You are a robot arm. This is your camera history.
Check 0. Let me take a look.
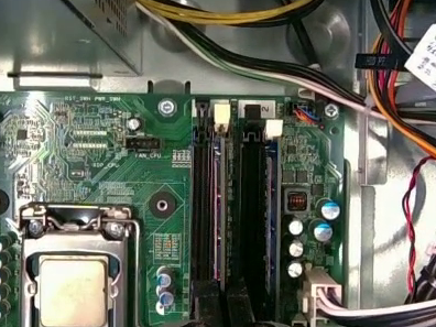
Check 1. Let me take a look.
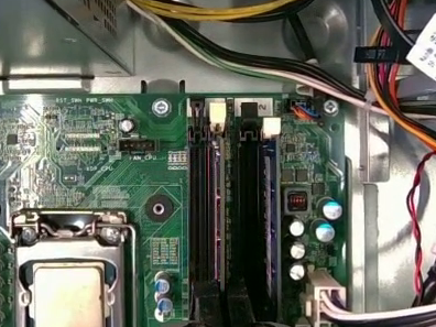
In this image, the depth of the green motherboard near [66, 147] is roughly 185 mm.
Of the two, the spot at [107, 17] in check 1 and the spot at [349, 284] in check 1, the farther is the spot at [349, 284] in check 1.
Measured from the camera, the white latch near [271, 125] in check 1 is 170 mm away.
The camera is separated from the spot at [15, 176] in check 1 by 185 mm.
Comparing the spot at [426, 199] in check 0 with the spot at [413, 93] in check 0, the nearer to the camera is the spot at [413, 93] in check 0.
